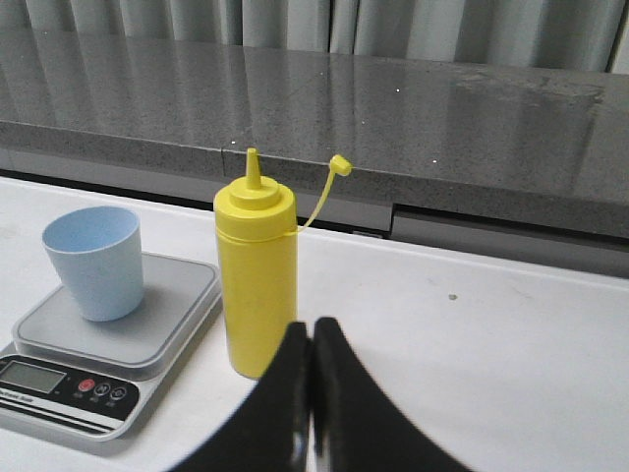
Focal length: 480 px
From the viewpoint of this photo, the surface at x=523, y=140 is sixty-six centimetres away.
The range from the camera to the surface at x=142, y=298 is forty-five centimetres.
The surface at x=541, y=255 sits fifty-eight centimetres from the camera.
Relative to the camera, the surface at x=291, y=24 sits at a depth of one hundred fourteen centimetres.
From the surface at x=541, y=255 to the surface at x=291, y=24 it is eighty-two centimetres.
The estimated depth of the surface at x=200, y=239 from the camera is sixty-two centimetres.
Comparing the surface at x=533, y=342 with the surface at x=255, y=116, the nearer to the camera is the surface at x=533, y=342.
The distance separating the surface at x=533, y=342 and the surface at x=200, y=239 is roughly thirty-nine centimetres.
